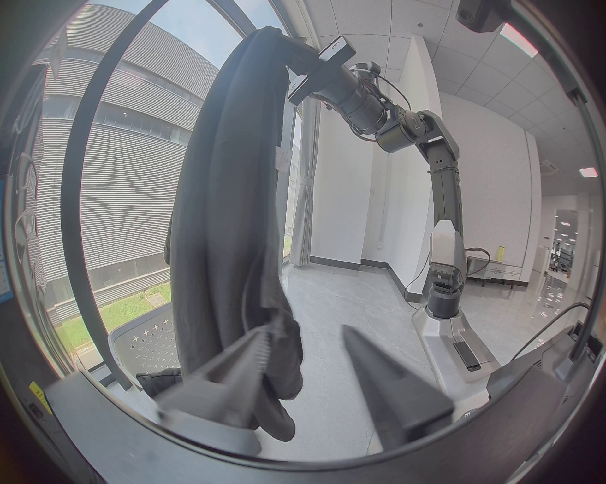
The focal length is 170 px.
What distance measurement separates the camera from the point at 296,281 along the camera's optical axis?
1.493 m

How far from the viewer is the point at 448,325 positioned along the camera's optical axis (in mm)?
295

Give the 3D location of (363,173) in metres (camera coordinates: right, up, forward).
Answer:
(0.696, 0.842, 1.827)

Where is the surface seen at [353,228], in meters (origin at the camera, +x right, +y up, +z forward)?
(0.578, 0.185, 1.935)

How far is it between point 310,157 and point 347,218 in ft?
2.666

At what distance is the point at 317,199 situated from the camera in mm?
1959

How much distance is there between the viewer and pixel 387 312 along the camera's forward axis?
1164 mm

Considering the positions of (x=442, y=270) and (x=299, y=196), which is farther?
(x=299, y=196)

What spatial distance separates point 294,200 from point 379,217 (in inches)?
45.95

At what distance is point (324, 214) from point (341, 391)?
172.9 cm

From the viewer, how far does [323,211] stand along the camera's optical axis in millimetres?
1967

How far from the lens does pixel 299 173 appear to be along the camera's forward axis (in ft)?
5.441

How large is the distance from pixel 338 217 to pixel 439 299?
168.4 cm

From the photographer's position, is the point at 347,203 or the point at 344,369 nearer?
the point at 344,369

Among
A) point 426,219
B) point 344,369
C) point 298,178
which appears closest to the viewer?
point 344,369

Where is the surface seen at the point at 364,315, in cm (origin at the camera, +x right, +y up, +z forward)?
(42.7, -51.2, 110.2)

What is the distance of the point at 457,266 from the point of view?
28.9 cm

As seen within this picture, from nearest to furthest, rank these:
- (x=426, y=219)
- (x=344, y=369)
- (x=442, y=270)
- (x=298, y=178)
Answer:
(x=442, y=270), (x=344, y=369), (x=426, y=219), (x=298, y=178)

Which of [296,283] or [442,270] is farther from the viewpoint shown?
[296,283]

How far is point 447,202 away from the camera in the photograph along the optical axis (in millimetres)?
304

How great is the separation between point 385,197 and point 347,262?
3.269 feet

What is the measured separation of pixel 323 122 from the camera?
5.912 ft

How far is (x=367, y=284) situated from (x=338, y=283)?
0.322m
